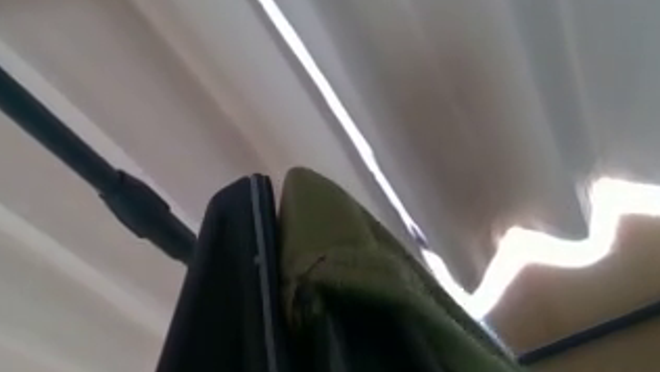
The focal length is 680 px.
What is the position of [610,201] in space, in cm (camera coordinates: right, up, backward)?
(45.8, -2.8, -123.7)

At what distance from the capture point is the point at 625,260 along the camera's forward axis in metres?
1.211

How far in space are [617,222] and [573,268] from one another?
10.4cm

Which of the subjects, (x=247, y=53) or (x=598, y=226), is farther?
(x=598, y=226)

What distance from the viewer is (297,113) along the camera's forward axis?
0.840 m

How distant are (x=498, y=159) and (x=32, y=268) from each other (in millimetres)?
713

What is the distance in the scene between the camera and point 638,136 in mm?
1097

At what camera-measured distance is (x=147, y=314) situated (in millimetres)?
1105

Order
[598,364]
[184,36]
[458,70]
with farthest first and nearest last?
1. [598,364]
2. [458,70]
3. [184,36]

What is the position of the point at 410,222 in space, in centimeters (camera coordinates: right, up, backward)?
(11.4, -5.6, -107.7)

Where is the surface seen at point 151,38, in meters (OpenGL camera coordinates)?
(-0.196, 0.160, -0.738)

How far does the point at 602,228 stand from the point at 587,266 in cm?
6.9

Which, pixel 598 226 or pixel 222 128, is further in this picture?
pixel 598 226

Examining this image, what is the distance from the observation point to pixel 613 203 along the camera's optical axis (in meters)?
1.240

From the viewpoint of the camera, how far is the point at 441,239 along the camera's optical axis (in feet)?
3.769

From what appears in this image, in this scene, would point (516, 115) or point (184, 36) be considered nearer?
point (184, 36)

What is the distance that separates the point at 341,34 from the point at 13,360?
0.834 m

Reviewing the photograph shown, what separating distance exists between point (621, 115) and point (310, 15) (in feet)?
1.780

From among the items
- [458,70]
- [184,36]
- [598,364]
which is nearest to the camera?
[184,36]

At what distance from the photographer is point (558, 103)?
974mm

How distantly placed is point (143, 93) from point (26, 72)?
0.140 metres

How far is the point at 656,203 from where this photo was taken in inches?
48.45

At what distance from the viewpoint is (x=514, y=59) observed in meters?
0.869
